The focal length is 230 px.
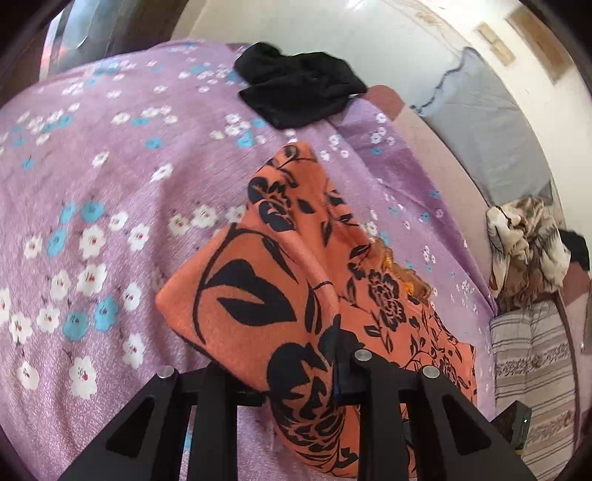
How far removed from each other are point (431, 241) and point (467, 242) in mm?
145

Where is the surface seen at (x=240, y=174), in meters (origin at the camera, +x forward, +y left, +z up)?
(0.236, 0.061, 0.089)

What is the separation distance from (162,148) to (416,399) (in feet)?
0.911

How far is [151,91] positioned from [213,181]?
0.734ft

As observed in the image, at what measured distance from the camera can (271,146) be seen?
0.999 ft

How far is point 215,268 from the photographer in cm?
6.8

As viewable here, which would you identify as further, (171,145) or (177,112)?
(177,112)

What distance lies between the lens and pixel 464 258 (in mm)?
495

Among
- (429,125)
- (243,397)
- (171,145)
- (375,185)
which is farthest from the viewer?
(429,125)

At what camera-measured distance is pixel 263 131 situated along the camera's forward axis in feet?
1.035

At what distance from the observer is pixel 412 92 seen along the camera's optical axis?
0.533 metres

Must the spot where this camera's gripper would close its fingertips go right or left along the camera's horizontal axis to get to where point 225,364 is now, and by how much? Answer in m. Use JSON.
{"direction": "left", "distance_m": 0.020}

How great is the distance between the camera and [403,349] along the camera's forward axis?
0.210 metres

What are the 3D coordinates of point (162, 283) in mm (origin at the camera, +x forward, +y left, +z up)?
(131, 88, -19)

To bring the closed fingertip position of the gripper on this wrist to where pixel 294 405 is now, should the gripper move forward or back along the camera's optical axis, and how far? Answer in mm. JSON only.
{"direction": "back", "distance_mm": 68}

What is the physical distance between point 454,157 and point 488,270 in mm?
365

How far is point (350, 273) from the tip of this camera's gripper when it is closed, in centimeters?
11.3

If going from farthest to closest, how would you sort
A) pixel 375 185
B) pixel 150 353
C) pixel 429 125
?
pixel 429 125
pixel 375 185
pixel 150 353

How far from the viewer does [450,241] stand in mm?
493

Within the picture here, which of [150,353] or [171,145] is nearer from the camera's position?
[150,353]

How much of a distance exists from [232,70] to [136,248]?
1.576ft

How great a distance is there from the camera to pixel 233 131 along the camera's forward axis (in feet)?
0.895

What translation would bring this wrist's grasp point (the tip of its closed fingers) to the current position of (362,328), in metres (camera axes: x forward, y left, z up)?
(0.063, -0.061, -0.033)

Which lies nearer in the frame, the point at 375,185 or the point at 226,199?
the point at 226,199

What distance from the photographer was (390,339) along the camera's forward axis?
0.208 metres

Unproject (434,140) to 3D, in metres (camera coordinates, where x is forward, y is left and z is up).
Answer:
(0.466, -0.372, 0.305)

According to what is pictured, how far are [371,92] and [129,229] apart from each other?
1.973ft
